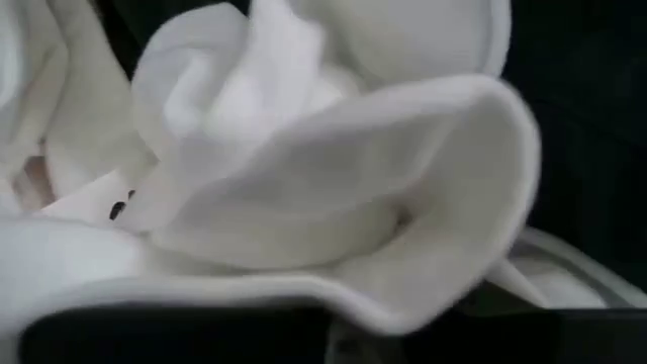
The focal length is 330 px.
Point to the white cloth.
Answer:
(334, 192)

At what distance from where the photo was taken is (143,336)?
0.035 m

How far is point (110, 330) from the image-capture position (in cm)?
3.5

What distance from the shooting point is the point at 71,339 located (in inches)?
1.39

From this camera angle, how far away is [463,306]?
58mm

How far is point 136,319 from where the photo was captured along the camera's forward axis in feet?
0.114

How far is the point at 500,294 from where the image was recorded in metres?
0.062

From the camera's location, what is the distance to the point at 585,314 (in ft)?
0.114

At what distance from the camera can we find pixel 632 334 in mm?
35

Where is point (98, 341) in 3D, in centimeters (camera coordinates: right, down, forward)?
(-2.5, 1.7, 3.5)
